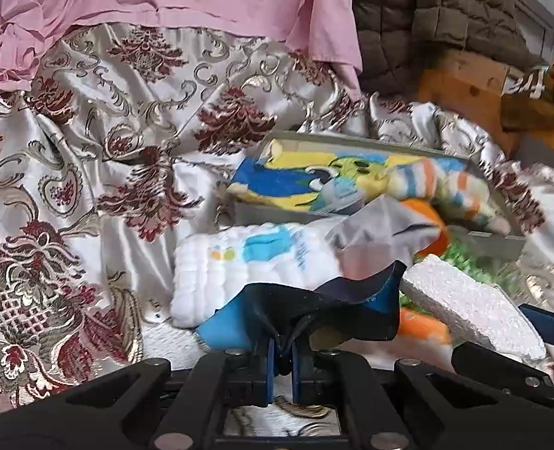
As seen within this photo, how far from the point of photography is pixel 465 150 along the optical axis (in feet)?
2.053

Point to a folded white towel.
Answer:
(239,268)

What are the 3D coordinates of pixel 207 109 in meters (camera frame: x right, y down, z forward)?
(-0.115, -0.192, 0.583)

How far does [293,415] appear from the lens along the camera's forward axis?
197 mm

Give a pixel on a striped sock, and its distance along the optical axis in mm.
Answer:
(451,185), 370 mm

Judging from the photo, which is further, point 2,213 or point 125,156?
point 125,156

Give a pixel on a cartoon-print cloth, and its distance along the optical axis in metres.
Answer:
[308,185], 0.516 metres

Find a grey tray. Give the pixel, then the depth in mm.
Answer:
[501, 246], 371 mm

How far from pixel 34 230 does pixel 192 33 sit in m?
0.626

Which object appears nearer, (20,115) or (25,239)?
(25,239)

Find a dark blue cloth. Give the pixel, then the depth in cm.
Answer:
(328, 308), 15.6 cm

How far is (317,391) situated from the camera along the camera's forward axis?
0.096 m

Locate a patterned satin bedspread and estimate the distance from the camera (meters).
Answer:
(33, 204), 0.279 meters

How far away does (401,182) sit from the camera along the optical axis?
15.21 inches

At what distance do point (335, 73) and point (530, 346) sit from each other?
0.822m

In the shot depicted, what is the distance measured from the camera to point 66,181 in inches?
14.09

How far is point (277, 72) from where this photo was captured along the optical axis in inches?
28.05

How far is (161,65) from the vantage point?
2.127 feet

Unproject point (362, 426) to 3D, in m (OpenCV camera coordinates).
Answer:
(0.017, 0.039, 0.063)

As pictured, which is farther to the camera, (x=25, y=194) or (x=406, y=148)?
(x=406, y=148)

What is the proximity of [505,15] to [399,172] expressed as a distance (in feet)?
2.911

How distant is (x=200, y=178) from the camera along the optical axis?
0.481 meters

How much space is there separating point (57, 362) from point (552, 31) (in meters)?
2.646
